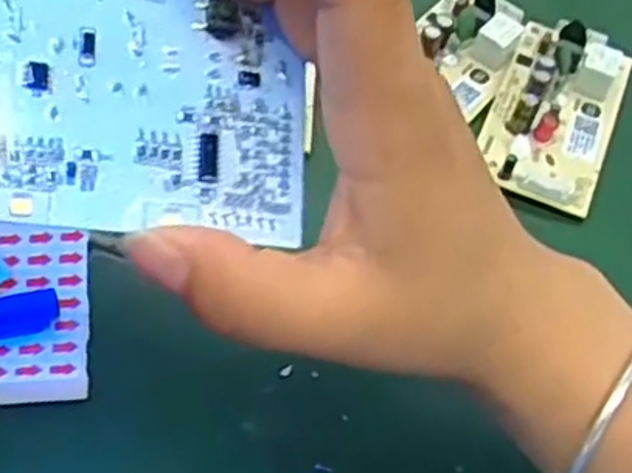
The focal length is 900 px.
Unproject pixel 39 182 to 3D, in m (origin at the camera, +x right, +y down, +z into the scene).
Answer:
(-0.054, -0.010, 0.177)

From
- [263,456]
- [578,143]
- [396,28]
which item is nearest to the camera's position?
[396,28]

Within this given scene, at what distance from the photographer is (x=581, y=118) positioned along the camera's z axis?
1.384 feet

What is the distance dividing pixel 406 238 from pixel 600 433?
2.88 inches

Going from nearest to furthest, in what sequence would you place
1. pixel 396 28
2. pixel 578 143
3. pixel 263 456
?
1. pixel 396 28
2. pixel 263 456
3. pixel 578 143

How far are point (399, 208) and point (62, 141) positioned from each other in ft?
0.226

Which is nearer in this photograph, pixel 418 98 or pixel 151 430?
pixel 418 98

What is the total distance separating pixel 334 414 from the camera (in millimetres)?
321

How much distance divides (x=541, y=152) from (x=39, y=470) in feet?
0.816

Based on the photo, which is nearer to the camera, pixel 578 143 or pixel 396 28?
pixel 396 28

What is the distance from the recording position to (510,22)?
44.0cm

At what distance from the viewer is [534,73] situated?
421 millimetres

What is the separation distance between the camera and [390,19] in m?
0.174

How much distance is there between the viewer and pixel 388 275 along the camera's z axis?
0.191 meters

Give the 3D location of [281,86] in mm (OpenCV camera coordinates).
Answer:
(-7, -32, 199)

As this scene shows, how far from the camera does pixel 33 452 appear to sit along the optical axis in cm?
30.3

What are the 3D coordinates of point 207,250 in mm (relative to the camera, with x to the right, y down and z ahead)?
(-21, 3, 179)

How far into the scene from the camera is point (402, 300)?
0.636 ft

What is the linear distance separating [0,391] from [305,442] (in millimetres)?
109

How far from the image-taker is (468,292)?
20.3 centimetres

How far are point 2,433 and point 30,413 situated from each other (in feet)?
0.037
